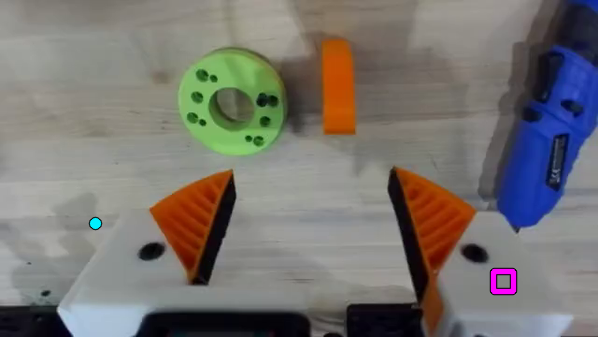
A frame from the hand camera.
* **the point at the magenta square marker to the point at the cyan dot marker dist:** 0.397 m
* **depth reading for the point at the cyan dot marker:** 0.372 m
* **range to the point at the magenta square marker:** 0.092 m
